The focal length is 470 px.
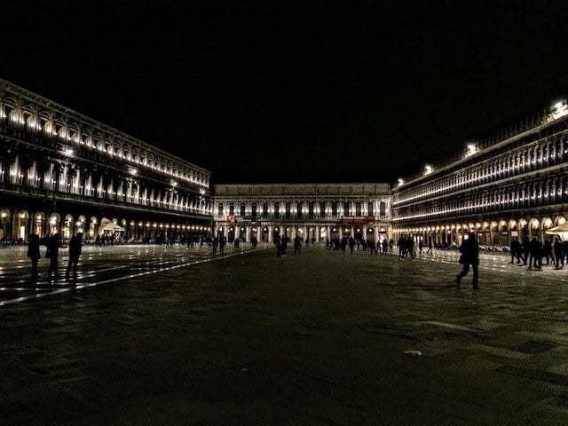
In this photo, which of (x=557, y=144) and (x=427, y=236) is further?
(x=427, y=236)

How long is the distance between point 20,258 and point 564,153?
40.9 m

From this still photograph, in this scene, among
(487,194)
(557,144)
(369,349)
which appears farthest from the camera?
(487,194)

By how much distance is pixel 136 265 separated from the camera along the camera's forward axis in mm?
20375

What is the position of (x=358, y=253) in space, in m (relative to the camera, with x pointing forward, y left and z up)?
(43.69, -6.90, -3.76)

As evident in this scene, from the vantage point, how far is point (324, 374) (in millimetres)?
4621

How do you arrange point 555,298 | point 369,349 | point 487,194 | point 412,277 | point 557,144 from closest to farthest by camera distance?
1. point 369,349
2. point 555,298
3. point 412,277
4. point 557,144
5. point 487,194

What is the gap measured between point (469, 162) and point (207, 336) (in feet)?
198

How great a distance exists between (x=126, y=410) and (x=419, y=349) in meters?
3.53

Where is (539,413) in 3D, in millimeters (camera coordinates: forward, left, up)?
(3645, -1981, -1554)

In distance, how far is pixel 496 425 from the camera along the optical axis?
3408mm

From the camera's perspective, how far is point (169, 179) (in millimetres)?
71750

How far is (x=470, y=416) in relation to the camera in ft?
11.7

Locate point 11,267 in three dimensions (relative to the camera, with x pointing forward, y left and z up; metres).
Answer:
(18.30, 10.60, -2.13)

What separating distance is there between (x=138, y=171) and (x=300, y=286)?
175ft

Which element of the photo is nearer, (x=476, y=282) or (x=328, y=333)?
(x=328, y=333)

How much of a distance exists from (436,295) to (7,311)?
346 inches

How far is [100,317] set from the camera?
25.3ft

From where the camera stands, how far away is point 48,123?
44844 millimetres

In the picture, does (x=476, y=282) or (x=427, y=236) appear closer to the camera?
(x=476, y=282)

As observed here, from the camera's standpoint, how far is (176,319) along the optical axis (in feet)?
24.6

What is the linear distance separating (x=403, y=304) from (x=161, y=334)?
16.5 feet

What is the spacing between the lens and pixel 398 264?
2519cm
